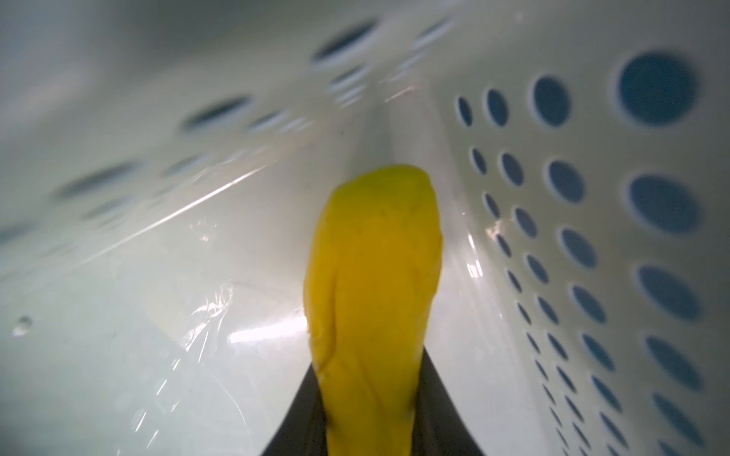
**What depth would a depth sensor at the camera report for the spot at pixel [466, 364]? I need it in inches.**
5.0

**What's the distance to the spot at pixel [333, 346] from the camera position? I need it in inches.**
2.7

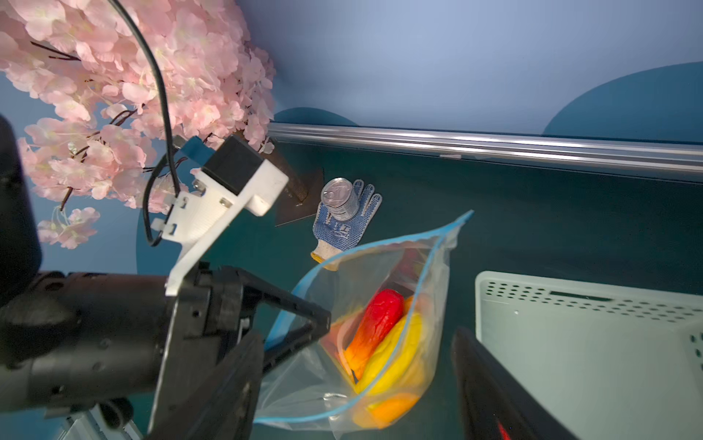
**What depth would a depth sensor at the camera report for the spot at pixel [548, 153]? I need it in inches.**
17.0

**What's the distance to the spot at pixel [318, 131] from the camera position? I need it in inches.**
26.3

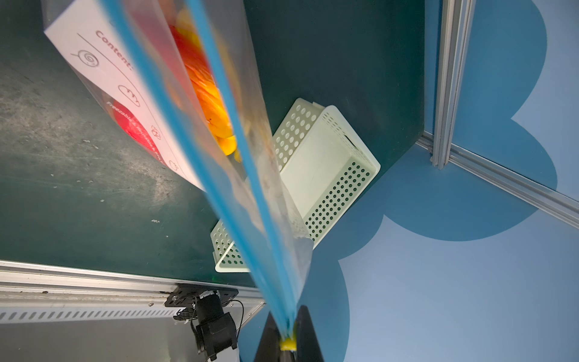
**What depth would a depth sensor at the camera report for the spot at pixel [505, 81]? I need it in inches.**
14.3

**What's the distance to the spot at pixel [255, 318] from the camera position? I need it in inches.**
29.2

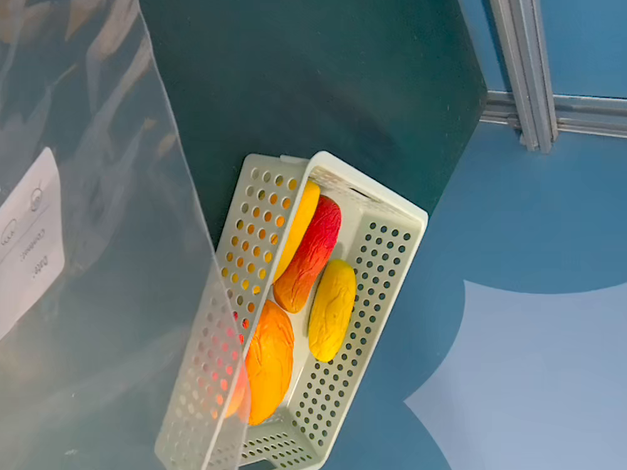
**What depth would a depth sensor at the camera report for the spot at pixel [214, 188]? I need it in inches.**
14.8

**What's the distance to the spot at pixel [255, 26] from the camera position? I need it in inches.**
14.2

